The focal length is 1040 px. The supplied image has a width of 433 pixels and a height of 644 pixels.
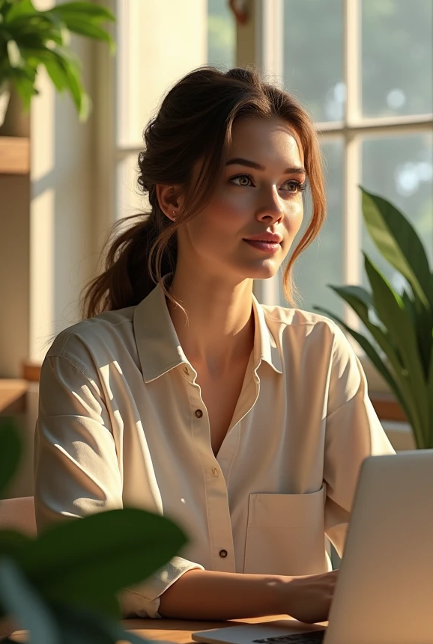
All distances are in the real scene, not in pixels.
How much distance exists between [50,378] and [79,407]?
0.09 meters

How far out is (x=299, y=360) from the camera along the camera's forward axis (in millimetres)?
1869

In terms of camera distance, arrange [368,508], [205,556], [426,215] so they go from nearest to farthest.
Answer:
[368,508] → [205,556] → [426,215]

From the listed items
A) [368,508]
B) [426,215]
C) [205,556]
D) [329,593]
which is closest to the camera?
[368,508]

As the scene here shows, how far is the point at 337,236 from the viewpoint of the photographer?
3148 millimetres

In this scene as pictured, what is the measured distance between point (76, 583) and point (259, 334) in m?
1.49

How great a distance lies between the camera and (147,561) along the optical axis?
37 cm

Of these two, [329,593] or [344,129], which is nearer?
[329,593]

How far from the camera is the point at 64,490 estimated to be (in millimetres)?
1501

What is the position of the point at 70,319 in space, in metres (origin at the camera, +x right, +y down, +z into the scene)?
(-0.53, -0.01, 3.80)

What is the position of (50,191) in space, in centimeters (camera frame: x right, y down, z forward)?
(-59, -46, 370)

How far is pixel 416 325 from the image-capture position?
2.32 meters

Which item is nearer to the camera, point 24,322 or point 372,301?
point 372,301

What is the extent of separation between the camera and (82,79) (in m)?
3.78

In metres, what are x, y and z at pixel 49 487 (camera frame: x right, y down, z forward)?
(-0.24, 0.24, 1.51)

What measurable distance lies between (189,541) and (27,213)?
337cm

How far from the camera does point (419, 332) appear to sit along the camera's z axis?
7.61ft

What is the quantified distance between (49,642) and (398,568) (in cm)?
82

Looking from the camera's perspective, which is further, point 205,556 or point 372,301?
point 372,301

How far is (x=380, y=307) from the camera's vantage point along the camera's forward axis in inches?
89.6

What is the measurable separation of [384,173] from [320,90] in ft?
1.16

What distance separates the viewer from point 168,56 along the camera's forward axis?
376 cm

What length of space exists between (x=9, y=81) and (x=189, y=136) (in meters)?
1.87
